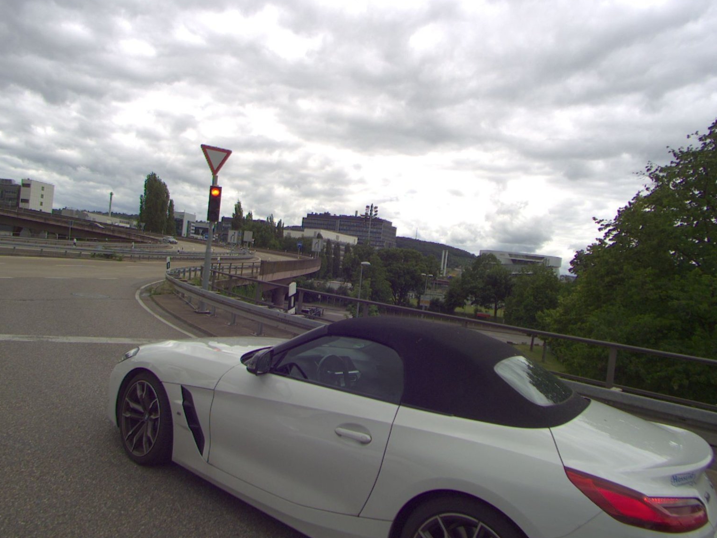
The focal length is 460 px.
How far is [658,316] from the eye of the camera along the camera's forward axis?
15085mm

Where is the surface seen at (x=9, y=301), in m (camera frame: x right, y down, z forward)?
(-7.81, 0.70, 10.03)

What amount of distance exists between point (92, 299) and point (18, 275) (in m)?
6.64

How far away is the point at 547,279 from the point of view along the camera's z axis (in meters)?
52.9

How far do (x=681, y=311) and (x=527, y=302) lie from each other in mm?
38373

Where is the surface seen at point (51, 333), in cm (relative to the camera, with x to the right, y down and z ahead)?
(-508, 103, 745)

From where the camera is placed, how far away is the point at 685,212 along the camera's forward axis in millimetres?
15071

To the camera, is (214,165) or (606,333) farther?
(606,333)

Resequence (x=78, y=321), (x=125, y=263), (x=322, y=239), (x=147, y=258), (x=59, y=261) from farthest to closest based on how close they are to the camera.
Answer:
(x=322, y=239), (x=147, y=258), (x=125, y=263), (x=59, y=261), (x=78, y=321)

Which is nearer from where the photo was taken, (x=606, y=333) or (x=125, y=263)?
(x=606, y=333)

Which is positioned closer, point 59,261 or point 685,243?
point 685,243

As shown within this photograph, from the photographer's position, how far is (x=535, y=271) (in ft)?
199

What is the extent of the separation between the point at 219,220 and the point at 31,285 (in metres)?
7.06

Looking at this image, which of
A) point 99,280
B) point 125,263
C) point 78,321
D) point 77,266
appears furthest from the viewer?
point 125,263

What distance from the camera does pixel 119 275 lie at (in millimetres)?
23371

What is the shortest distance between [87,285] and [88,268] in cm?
1066

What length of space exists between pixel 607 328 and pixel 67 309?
14648 mm

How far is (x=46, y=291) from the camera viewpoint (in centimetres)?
1318

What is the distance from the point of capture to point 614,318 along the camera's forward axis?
659 inches

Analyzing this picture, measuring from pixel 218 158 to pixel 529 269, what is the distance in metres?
56.0

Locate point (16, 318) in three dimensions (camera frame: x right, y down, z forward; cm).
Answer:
(-631, 89, 826)

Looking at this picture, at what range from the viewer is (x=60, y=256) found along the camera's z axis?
2988cm

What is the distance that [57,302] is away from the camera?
438 inches
